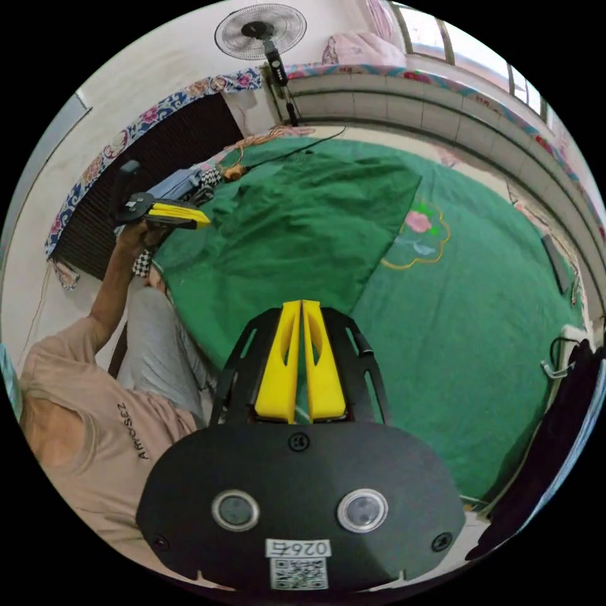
Question: Is it the point at (283,225) or the point at (276,185) that's farther from the camera?
Answer: the point at (276,185)

Question: Is it the point at (406,391) or the point at (361,152) that's farther from the camera?
Answer: the point at (361,152)

Question: Is it the point at (181,284) or the point at (327,303) that's farther from the camera?
Answer: the point at (181,284)

Question: how far the point at (276,185) from the point at (181,284)
(Unit: cm) Roughly is fine.
Answer: 36 cm

Question: is the camera less than 11 cm away from the point at (416,362)
Answer: no

Question: Between the point at (361,152) and the point at (327,303), what's the distance? (Unit: cm) Roughly is fine.
Answer: 54 cm

